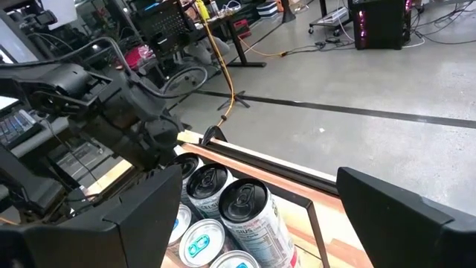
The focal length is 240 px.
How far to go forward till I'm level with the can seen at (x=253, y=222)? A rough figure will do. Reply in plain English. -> Moving straight along its axis, the tool tip reaches the level of the can seen at (x=253, y=222) after 0.09 m.
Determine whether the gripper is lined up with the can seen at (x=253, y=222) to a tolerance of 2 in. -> Nope
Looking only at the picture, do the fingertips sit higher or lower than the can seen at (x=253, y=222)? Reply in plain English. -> In the picture, the fingertips appear higher than the can seen at (x=253, y=222).
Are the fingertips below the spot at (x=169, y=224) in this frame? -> Nope.
